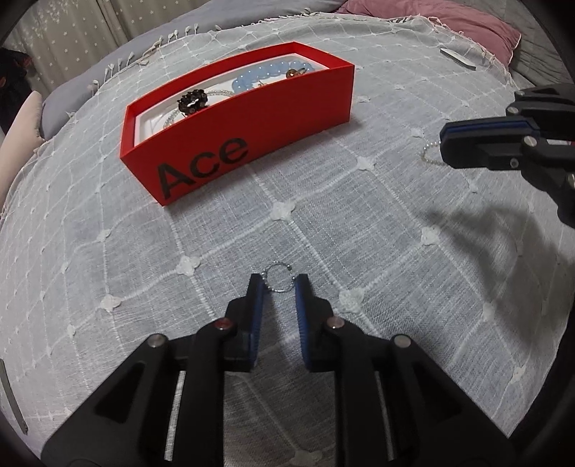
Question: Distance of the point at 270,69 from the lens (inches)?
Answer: roughly 6 inches

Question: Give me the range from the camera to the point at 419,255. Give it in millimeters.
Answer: roughly 115 millimeters

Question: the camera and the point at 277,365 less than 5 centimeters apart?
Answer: no

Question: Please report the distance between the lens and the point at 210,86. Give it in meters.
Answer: roughly 0.17 meters

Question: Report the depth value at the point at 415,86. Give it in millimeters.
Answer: roughly 204 millimeters

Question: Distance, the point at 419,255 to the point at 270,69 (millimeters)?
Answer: roughly 190 millimeters

